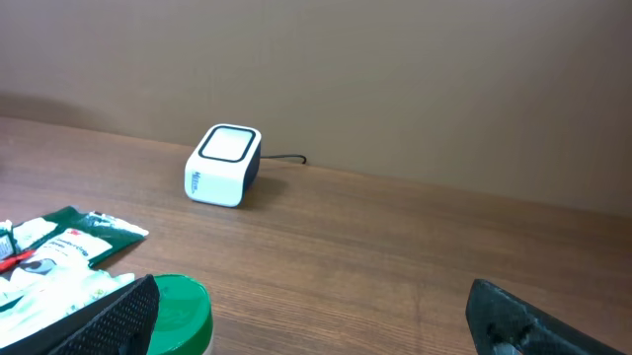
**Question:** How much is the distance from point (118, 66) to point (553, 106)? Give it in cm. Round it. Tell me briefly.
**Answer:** The Euclidean distance from point (118, 66) to point (553, 106) measures 80cm.

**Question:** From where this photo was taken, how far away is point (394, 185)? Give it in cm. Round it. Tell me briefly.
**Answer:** The distance from the camera to point (394, 185) is 59cm.

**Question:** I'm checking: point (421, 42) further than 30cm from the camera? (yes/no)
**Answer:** Yes.

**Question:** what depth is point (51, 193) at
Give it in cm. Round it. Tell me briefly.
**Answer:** Point (51, 193) lies at roughly 46cm from the camera.

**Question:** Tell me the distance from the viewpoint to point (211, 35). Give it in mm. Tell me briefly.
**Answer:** Seen from the camera, point (211, 35) lies at a depth of 574mm.

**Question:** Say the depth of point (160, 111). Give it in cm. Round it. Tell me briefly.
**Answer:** Point (160, 111) is at a depth of 66cm.

